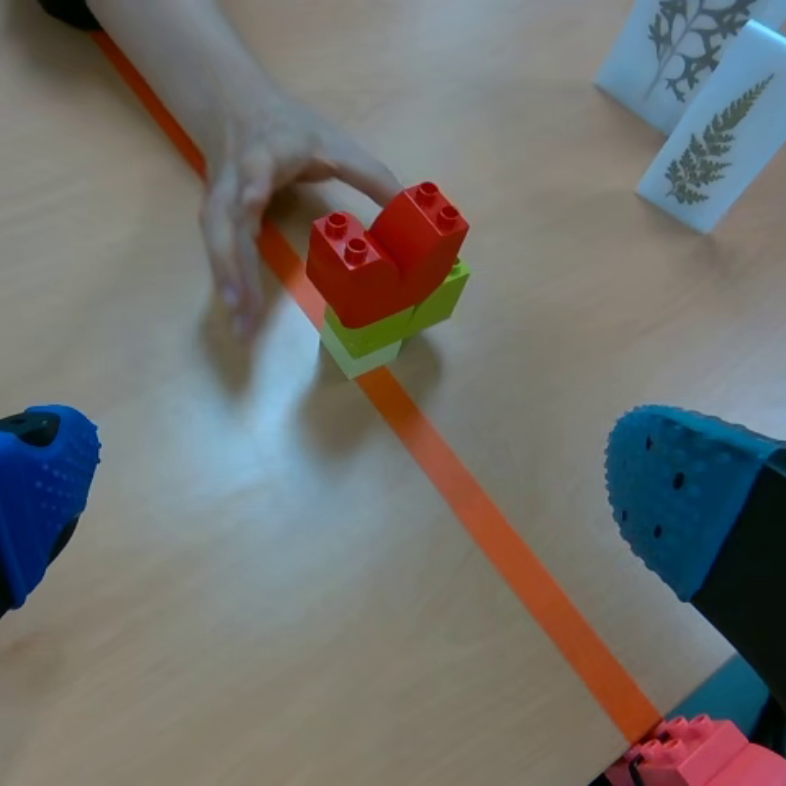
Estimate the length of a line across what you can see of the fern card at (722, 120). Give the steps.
Actual size ≈ 5.4 cm
Endpoints: (695, 101), (772, 154)
Apparent size = √((772 - 695)² + (154 - 101)²) = 93 px
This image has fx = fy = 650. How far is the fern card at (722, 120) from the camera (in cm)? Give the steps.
Depth = focal length · actual size / apparent size = 650 · 5.4 / 93 = 37.7 cm
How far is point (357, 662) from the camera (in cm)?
28.2
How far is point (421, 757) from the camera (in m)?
0.266
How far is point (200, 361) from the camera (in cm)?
35.2
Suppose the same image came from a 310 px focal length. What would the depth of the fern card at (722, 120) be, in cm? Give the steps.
Depth = focal length · actual size / apparent size = 310 · 5.4 / 93 = 18.0 cm
